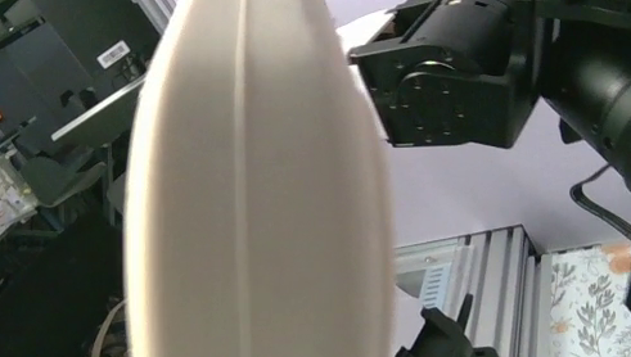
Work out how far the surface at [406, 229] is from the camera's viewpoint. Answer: 852 mm
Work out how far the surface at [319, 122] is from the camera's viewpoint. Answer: 61 mm
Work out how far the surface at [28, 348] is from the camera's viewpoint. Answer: 1258 mm
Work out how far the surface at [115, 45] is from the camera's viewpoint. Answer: 869 mm
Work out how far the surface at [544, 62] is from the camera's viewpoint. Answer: 253 mm
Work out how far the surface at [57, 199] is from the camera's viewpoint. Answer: 3001 mm
